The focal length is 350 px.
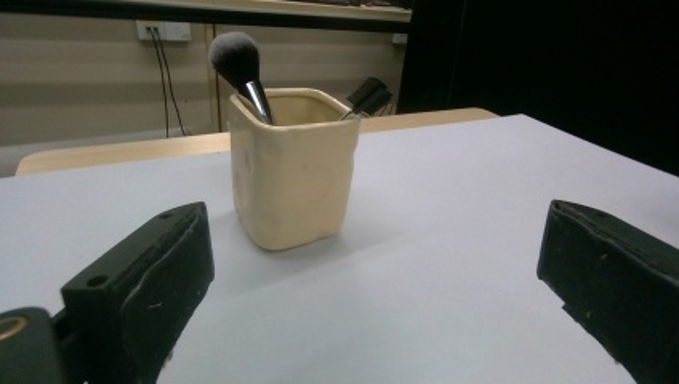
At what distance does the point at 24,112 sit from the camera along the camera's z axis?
1.12 metres

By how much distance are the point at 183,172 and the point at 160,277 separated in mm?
322

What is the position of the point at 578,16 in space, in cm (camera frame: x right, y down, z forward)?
(74.5, -54.1, 106.5)

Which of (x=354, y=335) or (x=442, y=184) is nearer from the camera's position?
(x=354, y=335)

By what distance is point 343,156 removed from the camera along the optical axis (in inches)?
10.00

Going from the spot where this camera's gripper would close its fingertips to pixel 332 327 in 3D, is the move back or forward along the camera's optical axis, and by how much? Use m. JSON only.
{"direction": "forward", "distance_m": 0.113}

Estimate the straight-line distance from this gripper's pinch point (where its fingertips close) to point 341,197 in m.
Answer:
0.16

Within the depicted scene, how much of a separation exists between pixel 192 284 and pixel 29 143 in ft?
4.91

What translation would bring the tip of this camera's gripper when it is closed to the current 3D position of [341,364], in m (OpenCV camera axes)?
(-0.009, 0.096, 0.093)

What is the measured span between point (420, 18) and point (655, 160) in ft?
2.94

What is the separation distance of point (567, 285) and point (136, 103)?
58.50 inches

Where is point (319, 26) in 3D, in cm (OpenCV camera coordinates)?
(-6.3, -54.3, 113.6)

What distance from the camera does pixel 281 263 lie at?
0.884 ft

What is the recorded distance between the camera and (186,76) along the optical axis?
1.33m

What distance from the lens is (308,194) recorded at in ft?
0.83

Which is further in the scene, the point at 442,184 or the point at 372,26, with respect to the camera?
the point at 372,26

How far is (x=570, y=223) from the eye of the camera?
80 millimetres

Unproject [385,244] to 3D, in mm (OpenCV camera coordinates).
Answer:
(41, 46, 304)

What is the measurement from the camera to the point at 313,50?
1.58m

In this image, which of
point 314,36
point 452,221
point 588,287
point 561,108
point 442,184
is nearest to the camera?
point 588,287

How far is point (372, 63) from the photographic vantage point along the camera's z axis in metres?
1.79

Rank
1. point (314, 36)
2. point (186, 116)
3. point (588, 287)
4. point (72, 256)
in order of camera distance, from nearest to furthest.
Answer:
point (588, 287) → point (72, 256) → point (186, 116) → point (314, 36)

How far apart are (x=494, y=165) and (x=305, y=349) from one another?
376 millimetres

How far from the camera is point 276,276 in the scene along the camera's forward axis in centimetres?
25.7

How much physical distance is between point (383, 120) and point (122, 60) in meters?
1.05

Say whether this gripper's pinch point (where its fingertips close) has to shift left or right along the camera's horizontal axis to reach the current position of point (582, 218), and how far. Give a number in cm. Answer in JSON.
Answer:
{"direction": "right", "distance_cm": 4.5}

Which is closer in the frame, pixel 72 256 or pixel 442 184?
pixel 72 256
